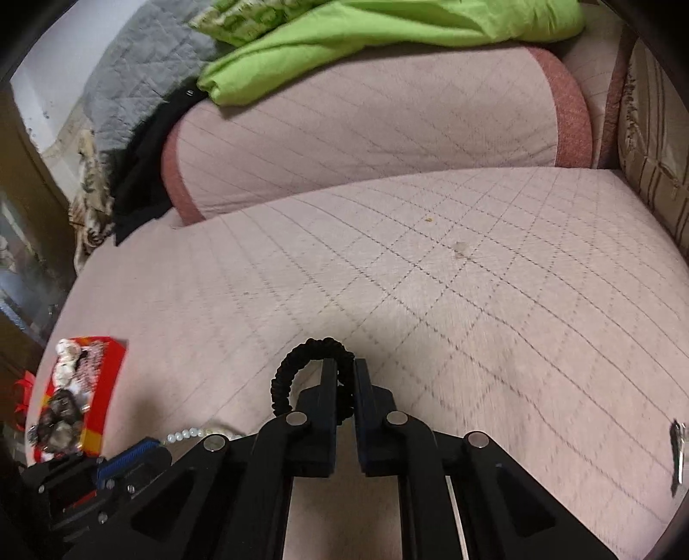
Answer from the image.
1. Work out how far the bedcover at column 430, row 280 is from the camera's viewpoint.
20.2 cm from the camera.
2. Compute the depth of the pink bolster at column 366, row 129 in camera coordinates.
About 30.0 cm.
3. Find the distance between the spot at pixel column 398, row 150 and the camera.
It's roughly 31.3 cm from the lens.
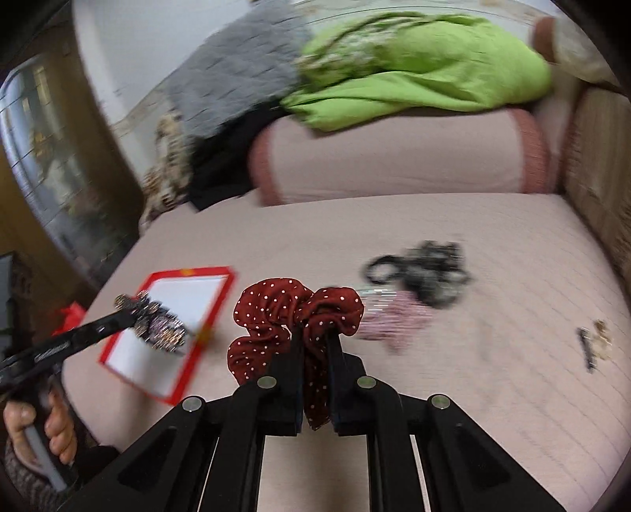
4. Work out how far the spot at pixel column 462, row 303 is from the camera's viewpoint.
26.8 cm from the camera.
5. Compute the depth of the spot at pixel column 448, row 365 in camera coordinates.
About 22.1 cm.
6. Find the distance between the pink bolster at column 394, row 162 and the camera.
It's roughly 47.6 cm from the lens.
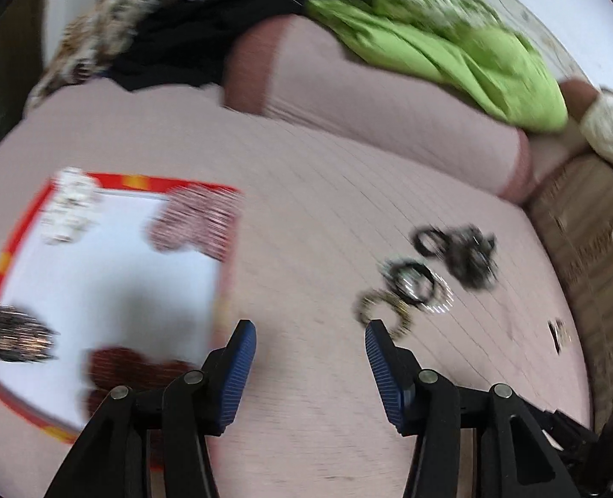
7. Work out how far the spot at pixel column 472, row 64 is from the camera's viewpoint.
36.6 cm from the camera.
8. Compute the depth of the spot at pixel column 499, row 87 in camera coordinates.
About 37.3 cm.
9. Find the distance between the spot at pixel column 230, row 302 and the camera.
It's roughly 22.0 cm from the lens.
